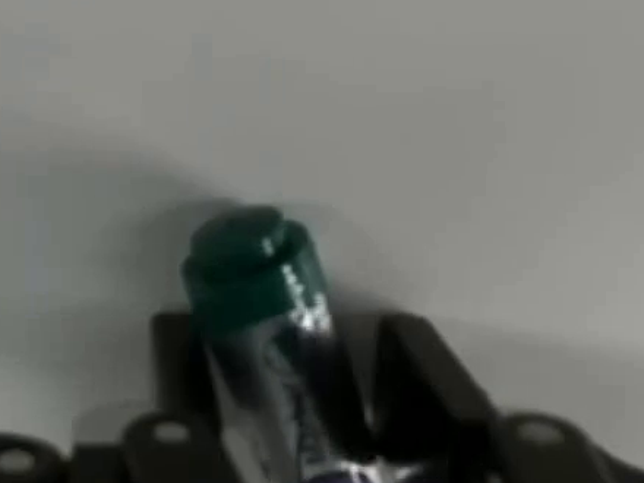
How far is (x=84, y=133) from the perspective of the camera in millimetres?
160

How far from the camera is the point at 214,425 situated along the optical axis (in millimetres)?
138

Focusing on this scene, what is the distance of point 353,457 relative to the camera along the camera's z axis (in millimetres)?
167

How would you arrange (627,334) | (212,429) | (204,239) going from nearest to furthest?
1. (212,429)
2. (204,239)
3. (627,334)

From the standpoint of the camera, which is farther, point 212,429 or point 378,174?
point 378,174

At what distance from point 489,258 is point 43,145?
0.071 metres

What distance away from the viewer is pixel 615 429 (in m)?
0.191

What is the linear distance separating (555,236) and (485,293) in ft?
0.045

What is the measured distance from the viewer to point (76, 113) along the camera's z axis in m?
0.159

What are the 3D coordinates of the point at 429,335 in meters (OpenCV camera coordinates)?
(0.015, 0.014, 0.163)

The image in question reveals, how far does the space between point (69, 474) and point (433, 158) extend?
75 millimetres

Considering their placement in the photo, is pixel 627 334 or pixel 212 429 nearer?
pixel 212 429

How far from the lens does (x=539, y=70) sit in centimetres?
16.3

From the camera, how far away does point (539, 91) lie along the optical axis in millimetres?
164

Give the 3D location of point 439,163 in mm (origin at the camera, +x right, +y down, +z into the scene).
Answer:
(17, -12, 167)

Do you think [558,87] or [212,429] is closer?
[212,429]

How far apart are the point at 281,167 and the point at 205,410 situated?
0.043m

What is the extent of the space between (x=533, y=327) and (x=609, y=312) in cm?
1.1

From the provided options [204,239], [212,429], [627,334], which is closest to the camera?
[212,429]

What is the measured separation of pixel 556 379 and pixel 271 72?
0.070 metres

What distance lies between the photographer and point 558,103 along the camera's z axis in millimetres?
165

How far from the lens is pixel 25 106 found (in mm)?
157

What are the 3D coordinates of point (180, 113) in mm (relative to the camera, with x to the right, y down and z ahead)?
(-21, -19, 160)
